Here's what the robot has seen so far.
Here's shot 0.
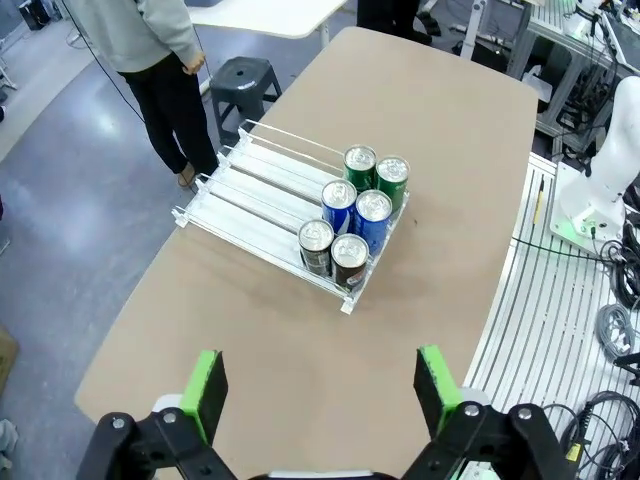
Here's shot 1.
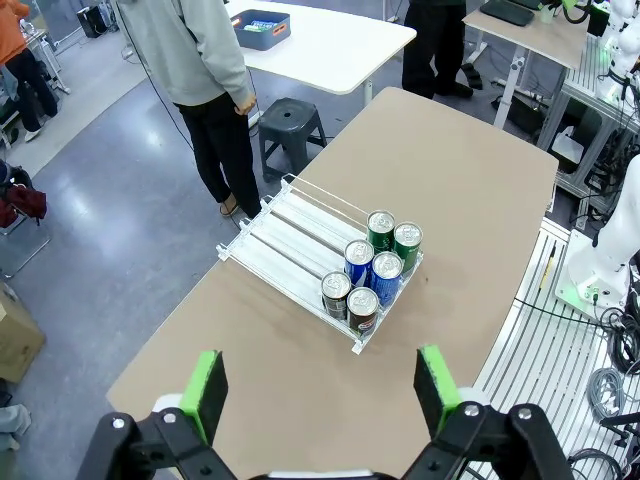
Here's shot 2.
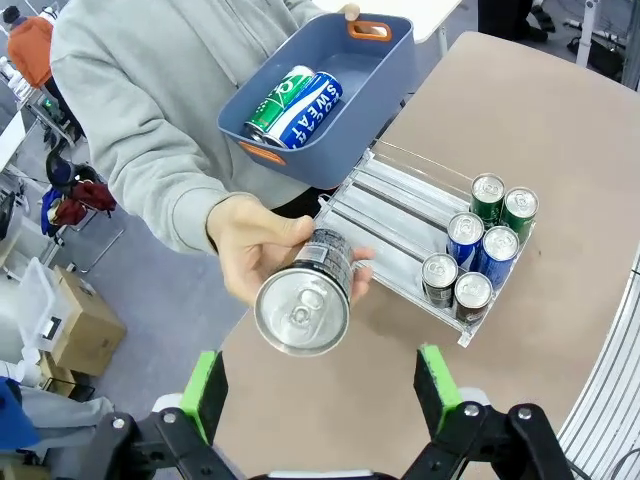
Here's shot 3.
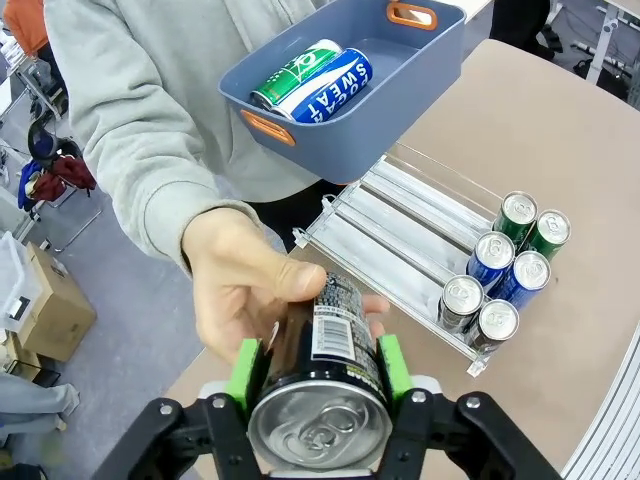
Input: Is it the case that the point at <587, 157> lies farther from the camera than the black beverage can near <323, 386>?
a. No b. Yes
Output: b. Yes
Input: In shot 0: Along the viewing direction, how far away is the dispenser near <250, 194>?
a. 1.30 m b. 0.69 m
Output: b. 0.69 m
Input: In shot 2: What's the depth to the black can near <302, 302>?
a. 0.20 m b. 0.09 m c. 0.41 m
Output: a. 0.20 m
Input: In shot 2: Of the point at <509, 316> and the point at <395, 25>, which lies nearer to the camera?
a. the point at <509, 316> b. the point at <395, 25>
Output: b. the point at <395, 25>
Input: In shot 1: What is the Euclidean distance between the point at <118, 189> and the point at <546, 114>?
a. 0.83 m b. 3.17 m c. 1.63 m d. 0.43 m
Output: b. 3.17 m
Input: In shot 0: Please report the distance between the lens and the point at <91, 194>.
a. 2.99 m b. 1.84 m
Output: b. 1.84 m
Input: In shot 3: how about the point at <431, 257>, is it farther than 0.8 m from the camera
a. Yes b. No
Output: b. No
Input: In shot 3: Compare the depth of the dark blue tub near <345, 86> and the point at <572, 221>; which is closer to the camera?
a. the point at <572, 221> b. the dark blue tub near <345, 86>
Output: b. the dark blue tub near <345, 86>
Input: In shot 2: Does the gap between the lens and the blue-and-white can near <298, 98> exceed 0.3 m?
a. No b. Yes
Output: b. Yes
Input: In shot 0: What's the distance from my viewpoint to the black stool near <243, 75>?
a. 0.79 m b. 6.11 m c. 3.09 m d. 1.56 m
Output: d. 1.56 m
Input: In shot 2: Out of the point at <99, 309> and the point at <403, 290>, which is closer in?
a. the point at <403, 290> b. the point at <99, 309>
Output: a. the point at <403, 290>
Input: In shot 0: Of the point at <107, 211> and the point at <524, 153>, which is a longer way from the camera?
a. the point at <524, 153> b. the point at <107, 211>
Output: b. the point at <107, 211>
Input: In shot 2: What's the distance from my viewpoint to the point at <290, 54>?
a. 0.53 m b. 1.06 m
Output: a. 0.53 m
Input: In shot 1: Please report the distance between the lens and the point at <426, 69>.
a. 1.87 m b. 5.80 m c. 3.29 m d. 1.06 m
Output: a. 1.87 m
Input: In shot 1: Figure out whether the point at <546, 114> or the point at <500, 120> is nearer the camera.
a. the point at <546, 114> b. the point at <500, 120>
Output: b. the point at <500, 120>
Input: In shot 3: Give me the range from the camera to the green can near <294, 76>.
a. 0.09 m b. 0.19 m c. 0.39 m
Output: c. 0.39 m
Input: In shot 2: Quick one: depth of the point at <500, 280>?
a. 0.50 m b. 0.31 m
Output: a. 0.50 m
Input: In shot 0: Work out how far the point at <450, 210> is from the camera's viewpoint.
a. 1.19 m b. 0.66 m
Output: b. 0.66 m
